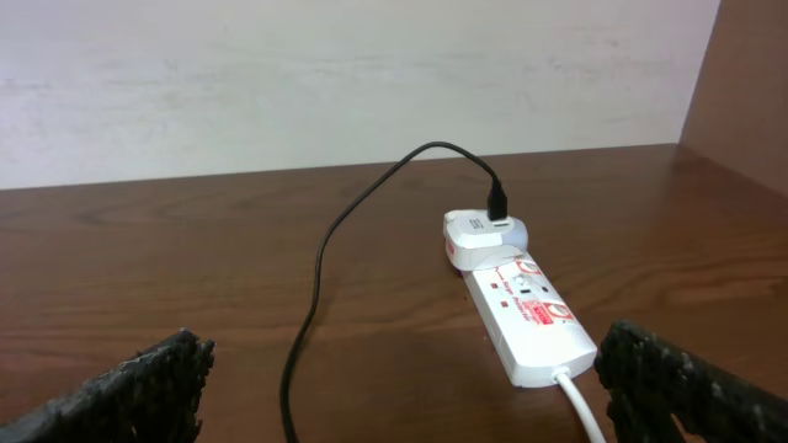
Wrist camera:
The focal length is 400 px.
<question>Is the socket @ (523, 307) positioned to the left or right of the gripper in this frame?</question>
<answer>Right.</answer>
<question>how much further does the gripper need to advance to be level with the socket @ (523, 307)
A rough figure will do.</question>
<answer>About 7 in.</answer>
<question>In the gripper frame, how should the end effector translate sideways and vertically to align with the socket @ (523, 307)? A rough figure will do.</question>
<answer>4 in right / 5 in down.</answer>
